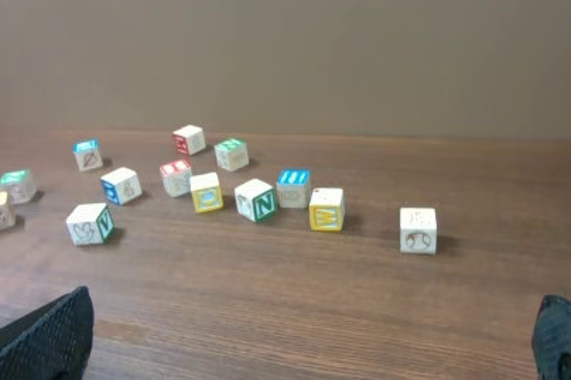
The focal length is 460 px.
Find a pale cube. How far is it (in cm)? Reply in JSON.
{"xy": [417, 218], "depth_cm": 39.8}
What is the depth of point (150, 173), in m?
0.592
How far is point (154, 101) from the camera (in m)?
0.717
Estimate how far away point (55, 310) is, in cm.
8.3
